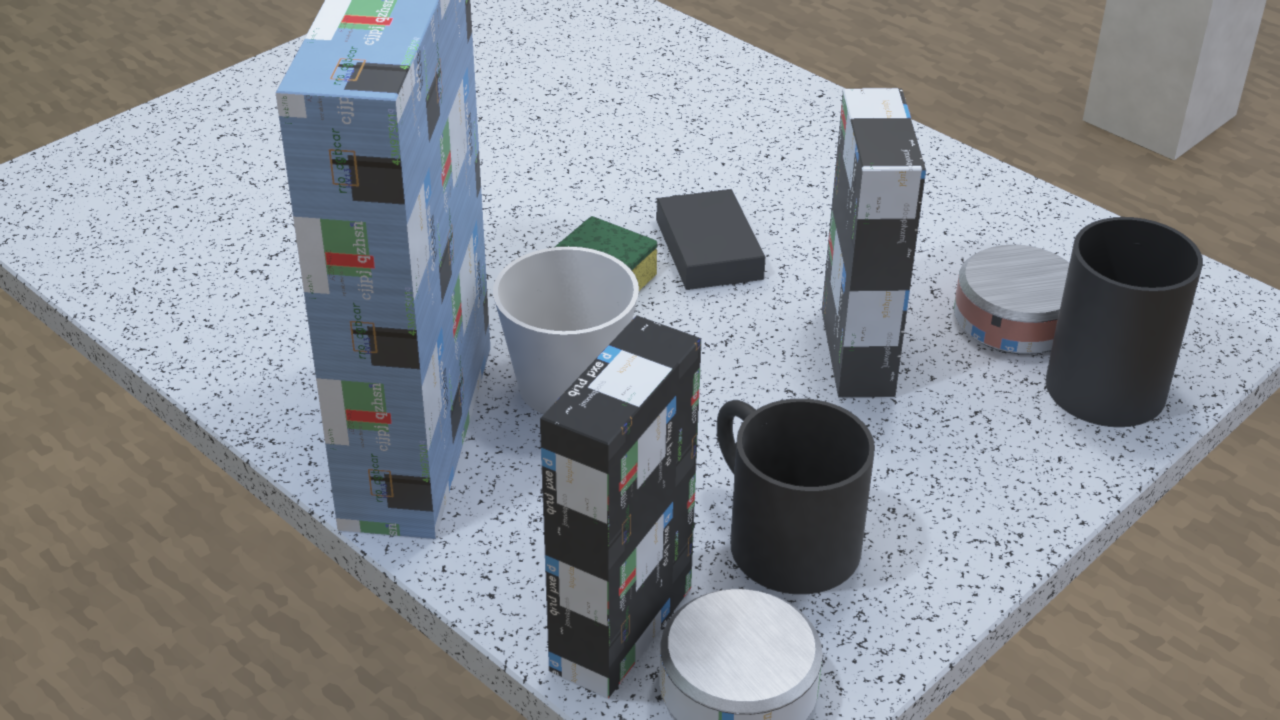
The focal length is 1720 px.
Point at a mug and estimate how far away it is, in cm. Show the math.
Location: (1120, 322)
Edges: (1095, 423), (1146, 219)
Span in pixels = √((1146 - 1095)² + (423 - 219)²) = 210 px
Real span ≈ 13.2 cm
Distance = focal length × real span / span in pixels = 1720 × 13.2 / 210 = 108.1 cm
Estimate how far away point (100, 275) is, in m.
1.20
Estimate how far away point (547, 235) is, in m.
1.25
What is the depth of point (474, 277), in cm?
106.4
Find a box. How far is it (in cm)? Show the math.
Location: (710, 239)
Edges: (666, 244), (753, 233)
Span in pixels = √((753 - 666)² + (244 - 233)²) = 88 px
Real span ≈ 6.1 cm
Distance = focal length × real span / span in pixels = 1720 × 6.1 / 88 = 119.2 cm
